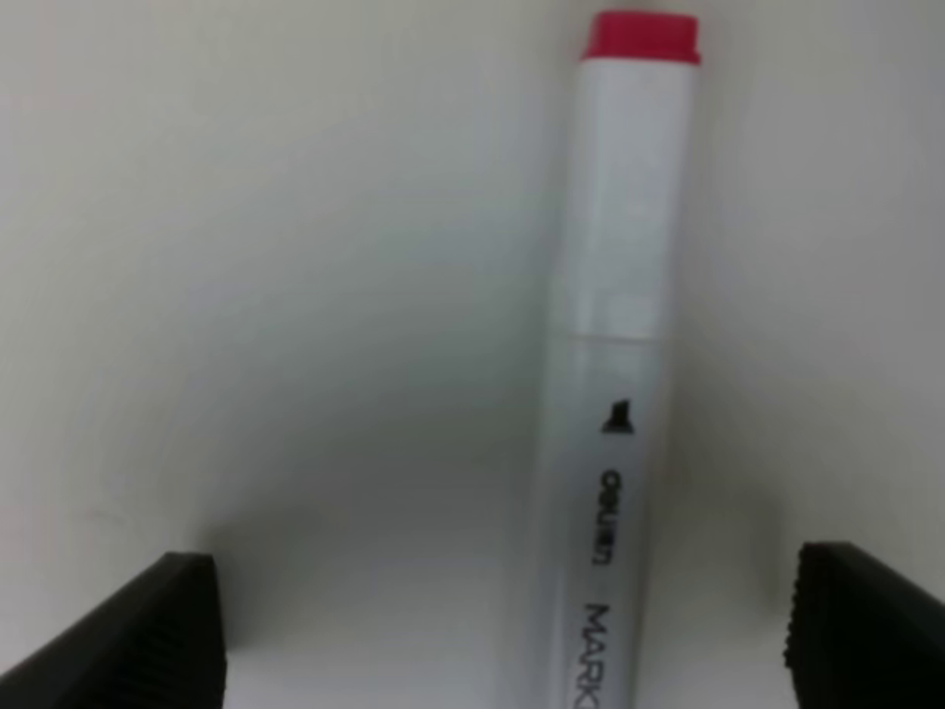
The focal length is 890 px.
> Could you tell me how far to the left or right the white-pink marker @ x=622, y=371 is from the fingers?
right: 0.013 m
